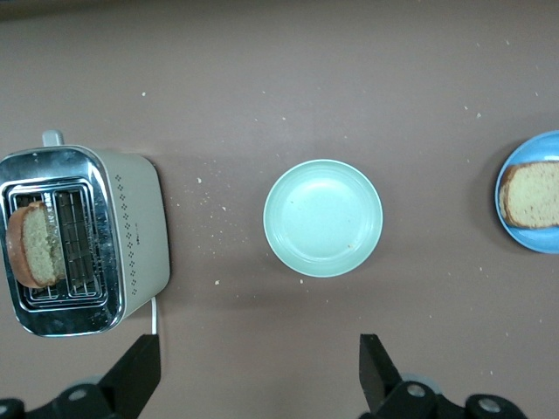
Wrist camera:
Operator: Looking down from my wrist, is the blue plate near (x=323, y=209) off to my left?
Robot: No.
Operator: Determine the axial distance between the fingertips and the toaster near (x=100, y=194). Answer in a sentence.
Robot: In the gripper's forward direction, the gap from the tips to the toaster near (x=100, y=194) measures 26.3 cm.
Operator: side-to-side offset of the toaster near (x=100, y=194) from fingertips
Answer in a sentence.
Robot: For the fingers to line up with the toaster near (x=100, y=194), the hand should shift 21.8 cm to the left.
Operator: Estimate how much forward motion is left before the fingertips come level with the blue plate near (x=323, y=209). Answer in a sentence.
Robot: The gripper's remaining advance to be level with the blue plate near (x=323, y=209) is 42.1 cm.
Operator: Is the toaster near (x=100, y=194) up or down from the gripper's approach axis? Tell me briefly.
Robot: You'd move up.
